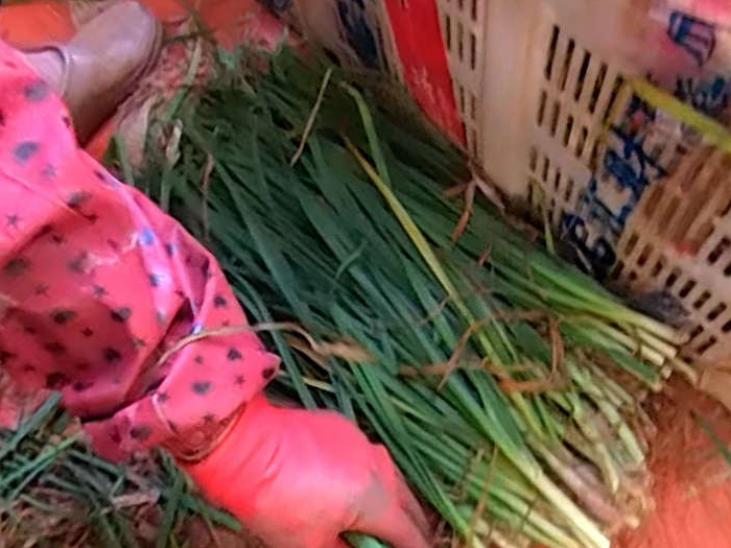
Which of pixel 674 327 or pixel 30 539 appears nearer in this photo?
pixel 674 327

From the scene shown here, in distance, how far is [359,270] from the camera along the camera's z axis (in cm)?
47.2

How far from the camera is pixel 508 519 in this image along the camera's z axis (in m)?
0.42

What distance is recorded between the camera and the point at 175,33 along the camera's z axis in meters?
0.71

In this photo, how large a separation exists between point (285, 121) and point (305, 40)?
5.04 inches

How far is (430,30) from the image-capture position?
438mm

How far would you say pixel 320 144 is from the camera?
53.8 centimetres

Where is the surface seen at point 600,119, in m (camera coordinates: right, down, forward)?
(0.130, -0.084, 0.351)

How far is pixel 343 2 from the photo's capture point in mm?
520

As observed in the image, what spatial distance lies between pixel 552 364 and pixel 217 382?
0.22 metres

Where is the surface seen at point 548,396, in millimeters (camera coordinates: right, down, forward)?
(120, 80, 407)

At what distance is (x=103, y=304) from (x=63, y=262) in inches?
0.92

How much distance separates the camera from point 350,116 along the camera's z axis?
0.56 metres

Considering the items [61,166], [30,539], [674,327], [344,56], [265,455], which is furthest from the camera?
[344,56]

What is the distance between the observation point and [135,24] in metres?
0.65

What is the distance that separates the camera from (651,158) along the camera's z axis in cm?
33.4

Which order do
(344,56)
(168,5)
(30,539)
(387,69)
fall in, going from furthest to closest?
(168,5)
(344,56)
(387,69)
(30,539)

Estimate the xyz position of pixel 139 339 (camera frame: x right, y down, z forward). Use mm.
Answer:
(-100, 30, 299)

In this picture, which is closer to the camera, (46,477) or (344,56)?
(46,477)

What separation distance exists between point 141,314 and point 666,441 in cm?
37.5

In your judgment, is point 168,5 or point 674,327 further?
point 168,5

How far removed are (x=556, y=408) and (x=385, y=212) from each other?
0.628 feet

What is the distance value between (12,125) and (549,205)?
33.0 centimetres
